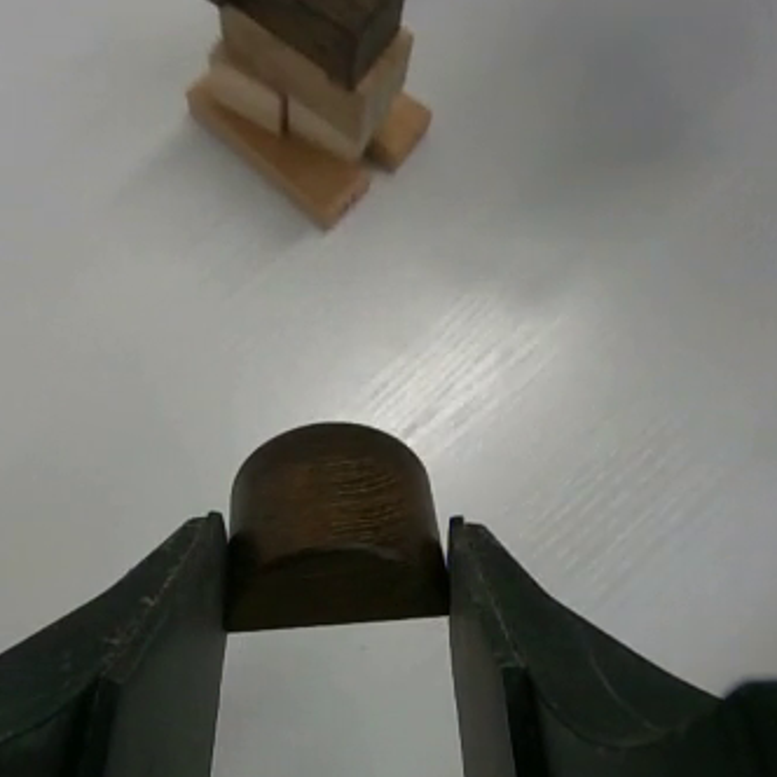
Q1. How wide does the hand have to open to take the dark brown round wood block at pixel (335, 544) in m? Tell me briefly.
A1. Somewhere near 0.031 metres.

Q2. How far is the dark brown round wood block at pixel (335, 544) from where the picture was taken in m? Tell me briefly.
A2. Approximately 0.130 metres.

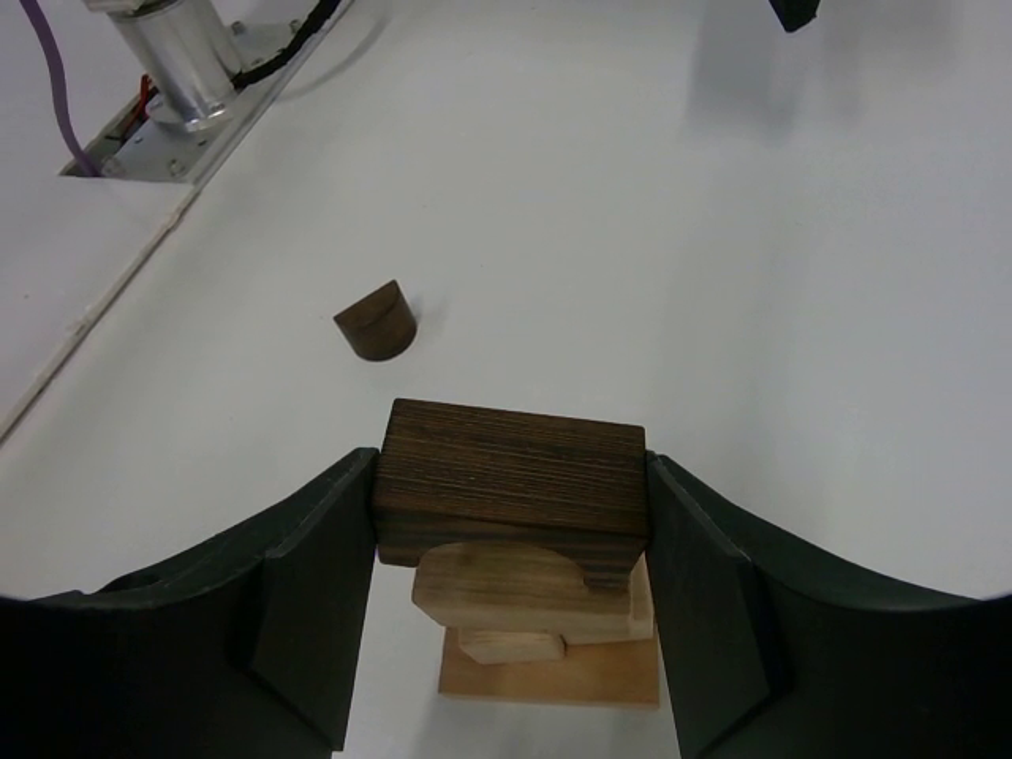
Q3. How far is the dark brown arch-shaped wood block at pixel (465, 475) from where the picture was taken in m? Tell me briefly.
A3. Approximately 0.133 metres.

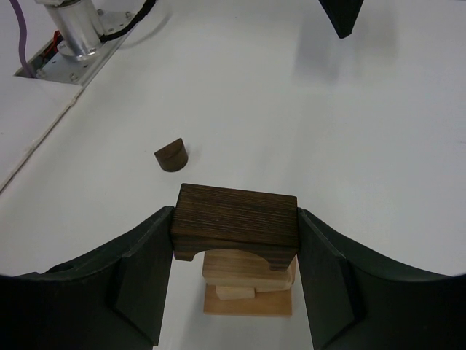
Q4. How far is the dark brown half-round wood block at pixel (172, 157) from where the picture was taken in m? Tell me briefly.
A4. Approximately 0.314 metres.

